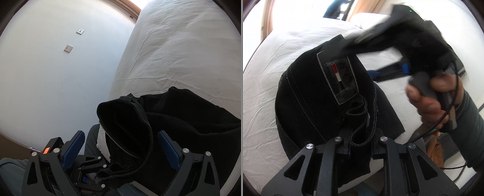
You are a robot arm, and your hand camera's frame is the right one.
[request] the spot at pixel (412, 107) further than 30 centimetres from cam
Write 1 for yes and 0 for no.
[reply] 1
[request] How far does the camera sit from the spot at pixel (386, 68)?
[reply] About 13.4 centimetres
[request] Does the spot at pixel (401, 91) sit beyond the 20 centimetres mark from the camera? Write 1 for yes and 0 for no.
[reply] 1
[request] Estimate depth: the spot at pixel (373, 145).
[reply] About 7.8 centimetres
